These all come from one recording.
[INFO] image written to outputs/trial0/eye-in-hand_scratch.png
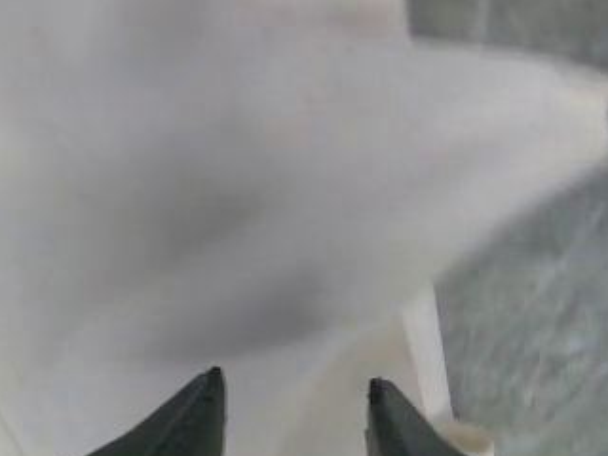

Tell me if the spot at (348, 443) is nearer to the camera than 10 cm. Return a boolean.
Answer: False
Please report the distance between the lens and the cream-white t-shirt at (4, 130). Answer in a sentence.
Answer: The cream-white t-shirt at (4, 130) is at a depth of 18 cm.
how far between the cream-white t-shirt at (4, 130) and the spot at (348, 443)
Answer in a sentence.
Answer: The 3D distance between the cream-white t-shirt at (4, 130) and the spot at (348, 443) comes to 16 cm.
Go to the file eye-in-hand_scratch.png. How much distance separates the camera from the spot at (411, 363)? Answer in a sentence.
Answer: The distance between the lens and the spot at (411, 363) is 26 cm.
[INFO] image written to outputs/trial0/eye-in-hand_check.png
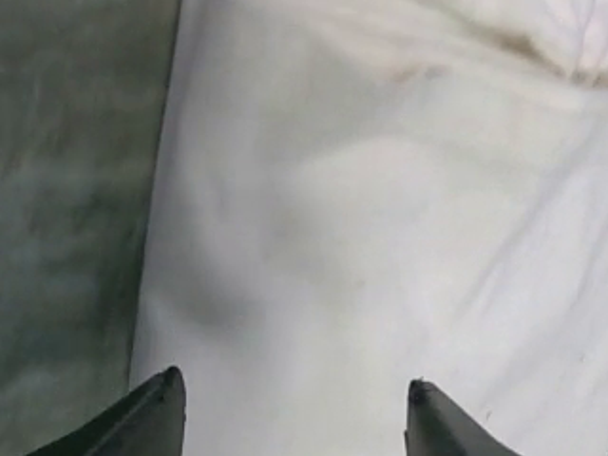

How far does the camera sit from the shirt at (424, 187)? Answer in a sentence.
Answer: The shirt at (424, 187) lies at roughly 22 cm from the camera.
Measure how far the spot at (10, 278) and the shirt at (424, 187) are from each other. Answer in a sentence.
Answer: The segment joining the spot at (10, 278) and the shirt at (424, 187) has a length of 11 cm.
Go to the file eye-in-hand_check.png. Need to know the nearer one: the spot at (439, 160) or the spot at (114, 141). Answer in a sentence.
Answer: Of the spot at (439, 160) and the spot at (114, 141), the camera is closer to the spot at (114, 141).
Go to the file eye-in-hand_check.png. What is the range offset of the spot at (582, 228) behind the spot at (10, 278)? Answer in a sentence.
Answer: With the spot at (10, 278) set to zero depth, the spot at (582, 228) sits at 12 cm.
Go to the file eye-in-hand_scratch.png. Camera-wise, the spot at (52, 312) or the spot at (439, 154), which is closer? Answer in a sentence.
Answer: In the depth comparison of the spot at (52, 312) and the spot at (439, 154), the closer one is the spot at (52, 312).
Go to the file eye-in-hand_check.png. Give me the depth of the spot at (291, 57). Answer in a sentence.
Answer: Relative to the camera, the spot at (291, 57) sits at a depth of 18 cm.
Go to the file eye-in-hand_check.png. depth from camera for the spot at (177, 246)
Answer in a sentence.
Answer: The z-distance from the camera to the spot at (177, 246) is 19 cm.
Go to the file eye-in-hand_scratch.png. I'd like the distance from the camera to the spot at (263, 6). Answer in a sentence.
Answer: Relative to the camera, the spot at (263, 6) sits at a depth of 21 cm.
